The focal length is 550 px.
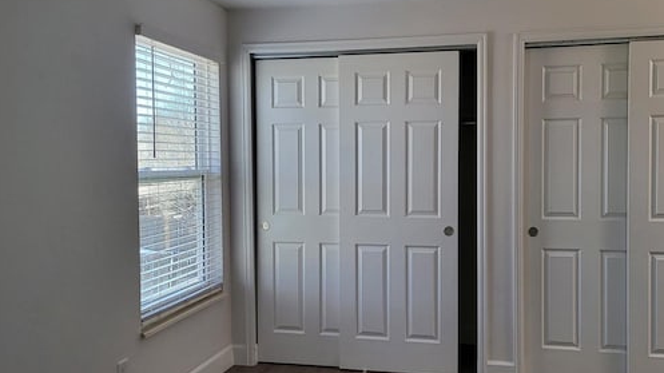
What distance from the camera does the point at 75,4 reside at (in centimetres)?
225

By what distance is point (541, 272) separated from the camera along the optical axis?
3.23 metres

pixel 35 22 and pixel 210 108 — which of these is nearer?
pixel 35 22

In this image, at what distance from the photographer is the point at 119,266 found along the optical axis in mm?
2557

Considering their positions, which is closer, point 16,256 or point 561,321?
point 16,256

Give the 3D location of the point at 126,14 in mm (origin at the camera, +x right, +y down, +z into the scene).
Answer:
(-955, -803, 2580)

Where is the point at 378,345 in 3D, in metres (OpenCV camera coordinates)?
(0.30, 1.00, 3.46)

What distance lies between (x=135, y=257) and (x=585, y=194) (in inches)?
98.4

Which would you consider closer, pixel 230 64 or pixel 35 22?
pixel 35 22

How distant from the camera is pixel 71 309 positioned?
2.26 m

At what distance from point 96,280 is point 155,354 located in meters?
0.64

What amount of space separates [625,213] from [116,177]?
2.75 metres

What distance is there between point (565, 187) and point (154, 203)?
7.63 feet

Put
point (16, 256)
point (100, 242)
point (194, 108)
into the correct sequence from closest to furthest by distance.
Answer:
1. point (16, 256)
2. point (100, 242)
3. point (194, 108)

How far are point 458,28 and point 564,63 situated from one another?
2.15ft

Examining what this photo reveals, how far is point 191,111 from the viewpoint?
3.16 meters

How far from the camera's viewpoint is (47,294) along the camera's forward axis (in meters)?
2.13

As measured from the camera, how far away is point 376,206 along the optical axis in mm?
3422

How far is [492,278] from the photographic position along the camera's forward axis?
10.6ft

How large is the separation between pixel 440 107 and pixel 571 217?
102cm

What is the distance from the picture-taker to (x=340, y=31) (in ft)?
11.1

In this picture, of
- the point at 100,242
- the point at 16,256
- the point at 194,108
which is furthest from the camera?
the point at 194,108

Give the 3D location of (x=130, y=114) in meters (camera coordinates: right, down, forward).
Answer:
(-0.95, -0.34, 2.61)
